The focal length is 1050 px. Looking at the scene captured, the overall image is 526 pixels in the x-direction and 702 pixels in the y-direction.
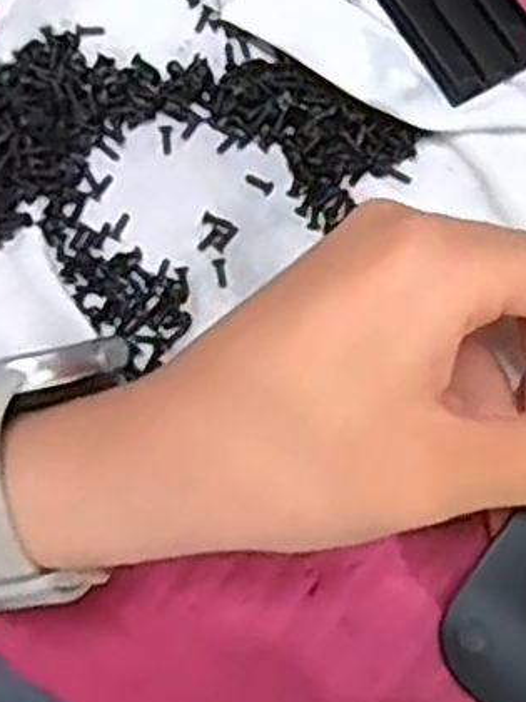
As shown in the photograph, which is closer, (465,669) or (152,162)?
(465,669)

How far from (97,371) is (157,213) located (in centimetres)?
6.6

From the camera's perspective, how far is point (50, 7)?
30.2 cm

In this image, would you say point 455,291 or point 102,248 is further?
point 102,248

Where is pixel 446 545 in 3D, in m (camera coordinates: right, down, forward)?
(0.049, 0.051, 0.278)

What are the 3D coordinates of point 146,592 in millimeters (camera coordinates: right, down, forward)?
(-29, 61, 286)

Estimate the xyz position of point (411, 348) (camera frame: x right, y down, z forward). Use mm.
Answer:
(31, -1, 215)

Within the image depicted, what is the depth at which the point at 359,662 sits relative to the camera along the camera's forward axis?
27.6 centimetres

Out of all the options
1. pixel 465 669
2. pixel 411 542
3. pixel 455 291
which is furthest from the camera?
pixel 411 542

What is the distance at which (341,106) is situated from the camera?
0.286 metres

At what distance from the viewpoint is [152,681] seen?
282 mm

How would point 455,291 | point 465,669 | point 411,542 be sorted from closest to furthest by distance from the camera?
point 455,291, point 465,669, point 411,542

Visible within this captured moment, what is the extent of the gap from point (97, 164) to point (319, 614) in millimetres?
135

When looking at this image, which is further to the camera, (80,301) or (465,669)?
(80,301)

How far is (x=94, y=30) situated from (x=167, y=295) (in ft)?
0.263

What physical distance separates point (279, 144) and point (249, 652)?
0.134 metres

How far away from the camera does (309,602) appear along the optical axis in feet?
0.919

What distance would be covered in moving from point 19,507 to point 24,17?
14.6cm

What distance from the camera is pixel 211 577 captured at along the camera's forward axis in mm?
285

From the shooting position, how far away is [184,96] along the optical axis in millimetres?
298

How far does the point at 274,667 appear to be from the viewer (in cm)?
27.8

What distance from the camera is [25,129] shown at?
29.5cm
